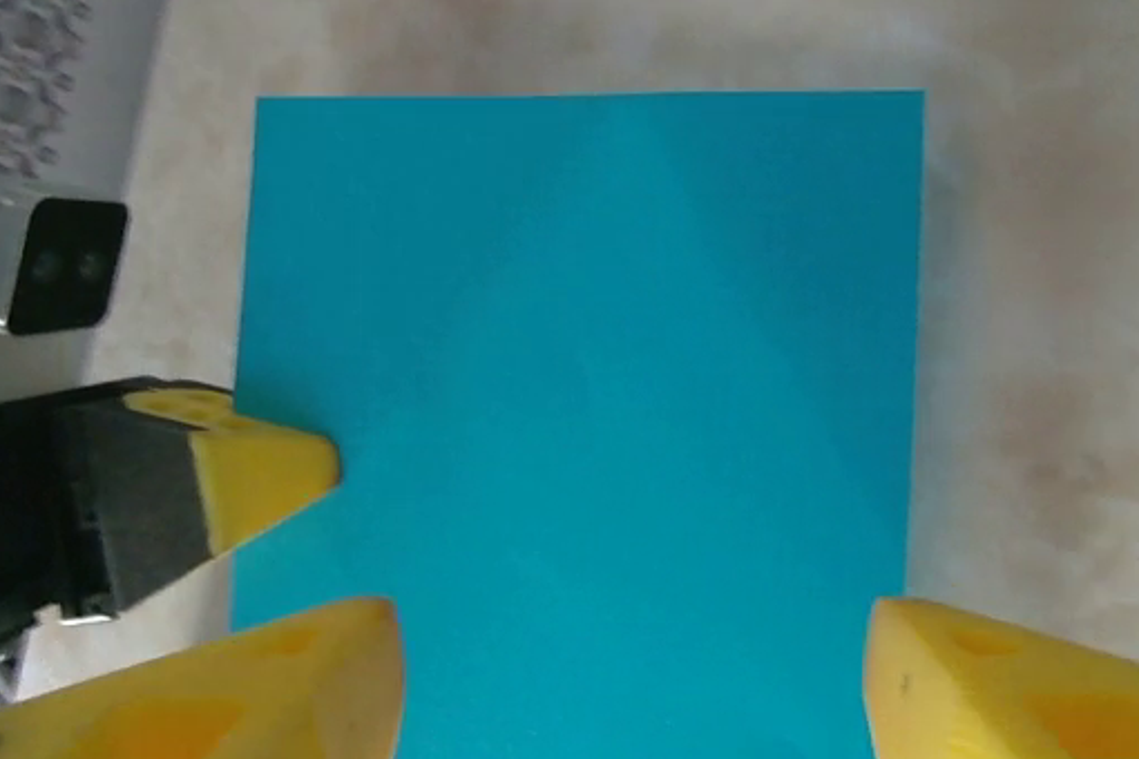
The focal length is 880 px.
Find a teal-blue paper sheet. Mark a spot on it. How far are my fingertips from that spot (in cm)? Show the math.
Where the fingertips would meet: at (636, 642), depth ≈ 9.3 cm
Teal-blue paper sheet: at (597, 335), depth ≈ 23.5 cm
Forward = object depth − fingertip depth = 23.5 − 9.3 = 14.2 cm
Right of the fingertips ≈ -0.9 cm
Down from the fingertips ≈ -2.9 cm
Total distance = √(forward² + right² + down²) = √(14.2² + (-0.9)² + (-2.9)²) = 14.5 cm
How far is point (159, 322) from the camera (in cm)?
57.5
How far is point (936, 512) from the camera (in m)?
0.223
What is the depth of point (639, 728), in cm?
22.7
